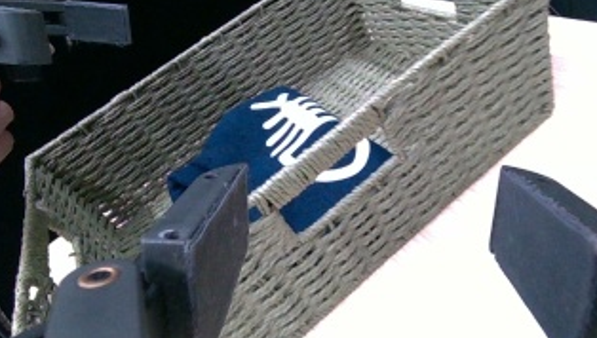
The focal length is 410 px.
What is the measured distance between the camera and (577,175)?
279mm

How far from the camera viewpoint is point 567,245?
0.070 meters

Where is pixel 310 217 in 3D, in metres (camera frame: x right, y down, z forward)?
(0.010, 0.035, 0.300)

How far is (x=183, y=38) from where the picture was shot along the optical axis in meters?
0.884

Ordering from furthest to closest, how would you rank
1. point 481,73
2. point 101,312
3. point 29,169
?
point 29,169 → point 481,73 → point 101,312

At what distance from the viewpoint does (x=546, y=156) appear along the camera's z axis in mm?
301

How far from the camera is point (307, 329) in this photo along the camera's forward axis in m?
0.286

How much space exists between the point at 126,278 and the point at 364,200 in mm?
209

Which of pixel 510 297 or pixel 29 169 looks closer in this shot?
pixel 510 297

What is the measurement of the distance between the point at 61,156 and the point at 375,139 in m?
0.301

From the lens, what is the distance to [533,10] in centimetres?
26.6

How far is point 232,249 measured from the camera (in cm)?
8.9

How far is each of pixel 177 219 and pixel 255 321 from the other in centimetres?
20.4

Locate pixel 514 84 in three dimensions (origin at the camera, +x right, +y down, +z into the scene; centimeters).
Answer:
(15.7, -6.1, 28.7)

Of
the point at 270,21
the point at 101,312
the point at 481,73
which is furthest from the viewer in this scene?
the point at 270,21

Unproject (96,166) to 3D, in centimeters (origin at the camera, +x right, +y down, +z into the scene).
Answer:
(-20.2, -0.3, 43.1)

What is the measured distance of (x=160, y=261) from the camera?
0.229ft

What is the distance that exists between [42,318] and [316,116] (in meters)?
0.233

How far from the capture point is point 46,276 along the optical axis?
0.286m

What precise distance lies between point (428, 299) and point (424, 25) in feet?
0.878

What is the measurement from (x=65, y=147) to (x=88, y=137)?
21mm

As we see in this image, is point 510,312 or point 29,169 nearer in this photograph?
point 510,312

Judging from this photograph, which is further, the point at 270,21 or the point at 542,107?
the point at 270,21
